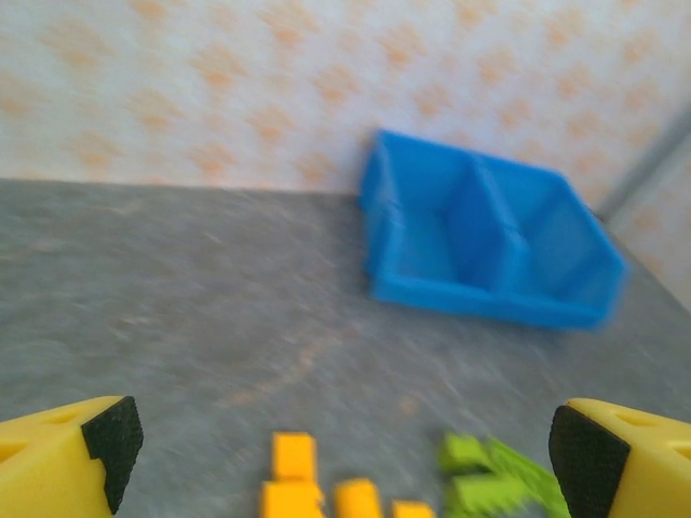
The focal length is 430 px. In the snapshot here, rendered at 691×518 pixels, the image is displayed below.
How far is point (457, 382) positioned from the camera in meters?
0.468

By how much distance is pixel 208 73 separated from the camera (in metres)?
0.489

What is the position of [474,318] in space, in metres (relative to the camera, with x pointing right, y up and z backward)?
(0.172, -0.076, -0.544)

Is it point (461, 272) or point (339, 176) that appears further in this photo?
point (339, 176)

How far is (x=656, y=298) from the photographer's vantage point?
0.689 m

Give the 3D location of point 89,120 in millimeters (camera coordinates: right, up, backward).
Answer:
(-294, 164, -493)

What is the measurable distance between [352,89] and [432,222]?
233mm

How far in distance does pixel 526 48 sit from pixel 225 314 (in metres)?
0.519

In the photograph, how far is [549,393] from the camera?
492 mm

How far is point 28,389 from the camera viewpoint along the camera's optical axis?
0.349 meters

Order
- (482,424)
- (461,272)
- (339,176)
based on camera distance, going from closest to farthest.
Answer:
(482,424)
(461,272)
(339,176)

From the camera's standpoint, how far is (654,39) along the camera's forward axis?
60.5 cm

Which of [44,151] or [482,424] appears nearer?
[482,424]

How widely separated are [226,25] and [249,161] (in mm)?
174

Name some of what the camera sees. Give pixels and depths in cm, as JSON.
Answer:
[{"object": "bin", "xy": [486, 302], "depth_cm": 50.1}]

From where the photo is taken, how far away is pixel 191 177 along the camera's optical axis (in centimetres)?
57.9

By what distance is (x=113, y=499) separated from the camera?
3.33 inches

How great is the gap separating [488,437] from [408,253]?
10.07 inches
